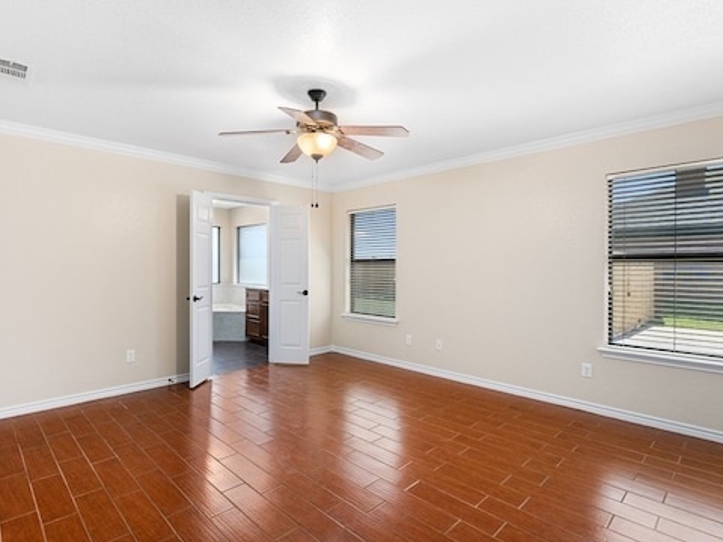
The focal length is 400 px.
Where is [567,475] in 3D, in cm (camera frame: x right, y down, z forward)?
(130, 130, 274)

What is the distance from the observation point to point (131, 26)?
200 centimetres

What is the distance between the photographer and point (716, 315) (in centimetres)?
342

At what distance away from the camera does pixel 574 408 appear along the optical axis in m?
3.98

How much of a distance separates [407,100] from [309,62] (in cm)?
90

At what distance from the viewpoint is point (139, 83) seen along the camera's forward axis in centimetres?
263

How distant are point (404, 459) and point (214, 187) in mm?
3688

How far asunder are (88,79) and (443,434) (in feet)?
12.0

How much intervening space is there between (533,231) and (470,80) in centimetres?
198

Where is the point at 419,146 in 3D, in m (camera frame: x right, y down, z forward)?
(0.58, -1.29, 4.26)

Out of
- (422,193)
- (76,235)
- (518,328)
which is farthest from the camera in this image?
(422,193)

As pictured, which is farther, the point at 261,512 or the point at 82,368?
the point at 82,368

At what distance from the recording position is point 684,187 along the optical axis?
11.6 ft

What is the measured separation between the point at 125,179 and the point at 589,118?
4367 millimetres

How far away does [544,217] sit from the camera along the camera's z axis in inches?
165

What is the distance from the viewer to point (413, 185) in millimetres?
5254

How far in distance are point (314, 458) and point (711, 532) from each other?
2.17 meters

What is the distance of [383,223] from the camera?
573 cm

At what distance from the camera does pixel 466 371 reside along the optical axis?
477 cm

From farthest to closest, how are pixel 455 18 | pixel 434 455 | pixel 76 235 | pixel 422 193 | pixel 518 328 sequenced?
pixel 422 193 > pixel 518 328 > pixel 76 235 > pixel 434 455 > pixel 455 18

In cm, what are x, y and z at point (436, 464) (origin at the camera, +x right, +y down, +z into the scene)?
(49, 131, 281)

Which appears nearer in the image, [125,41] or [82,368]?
[125,41]

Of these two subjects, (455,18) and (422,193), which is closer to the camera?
(455,18)
